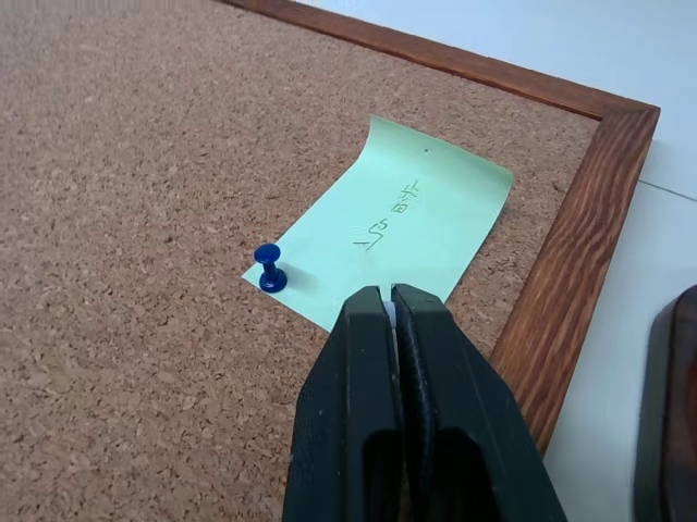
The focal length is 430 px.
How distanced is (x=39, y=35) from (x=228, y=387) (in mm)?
210

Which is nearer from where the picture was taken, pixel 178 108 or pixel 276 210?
pixel 276 210

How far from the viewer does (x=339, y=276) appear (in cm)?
11.9

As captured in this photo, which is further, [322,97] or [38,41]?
[38,41]

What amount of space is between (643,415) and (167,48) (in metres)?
0.227

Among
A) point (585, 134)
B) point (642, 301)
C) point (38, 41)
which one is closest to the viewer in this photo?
point (642, 301)

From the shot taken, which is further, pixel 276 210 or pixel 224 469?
pixel 276 210

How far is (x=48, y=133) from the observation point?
0.157 metres

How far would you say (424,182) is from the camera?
0.463ft

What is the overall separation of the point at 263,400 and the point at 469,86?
0.150 meters

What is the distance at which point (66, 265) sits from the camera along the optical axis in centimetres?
12.1

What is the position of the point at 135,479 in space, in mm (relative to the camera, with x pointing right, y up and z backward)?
(-44, -45, -88)

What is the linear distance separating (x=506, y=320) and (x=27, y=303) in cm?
12.8

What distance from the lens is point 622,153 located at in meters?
0.148

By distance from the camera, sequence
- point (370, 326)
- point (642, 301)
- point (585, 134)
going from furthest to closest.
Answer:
point (585, 134) → point (642, 301) → point (370, 326)

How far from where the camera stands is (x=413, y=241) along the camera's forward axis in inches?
4.97

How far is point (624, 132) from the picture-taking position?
0.155 m

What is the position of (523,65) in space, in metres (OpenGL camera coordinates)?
(0.084, 0.093, -0.199)

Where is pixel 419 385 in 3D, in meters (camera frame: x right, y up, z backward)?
(0.012, -0.020, -0.068)

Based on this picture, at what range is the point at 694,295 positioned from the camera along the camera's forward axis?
0.375ft

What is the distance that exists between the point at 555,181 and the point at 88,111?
0.176 meters

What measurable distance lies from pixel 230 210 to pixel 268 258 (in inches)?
1.35

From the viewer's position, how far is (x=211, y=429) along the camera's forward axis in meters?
0.094
